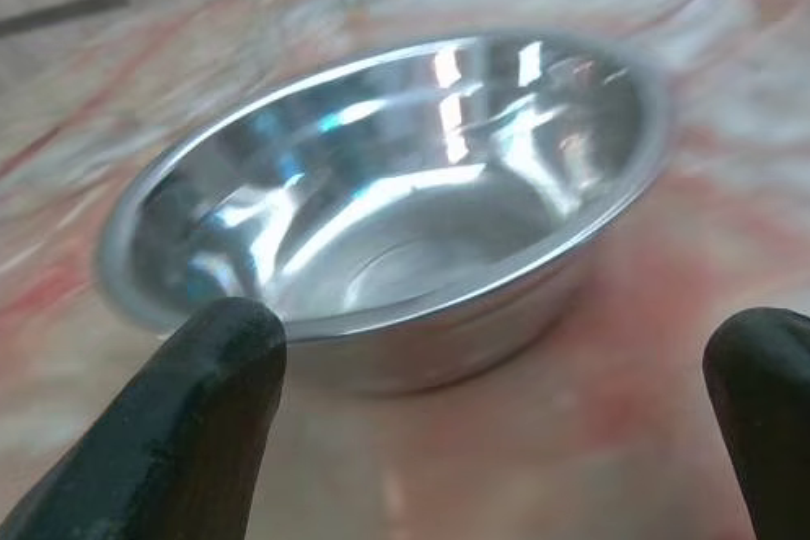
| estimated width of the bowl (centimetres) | 13 |
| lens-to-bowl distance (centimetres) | 20 |
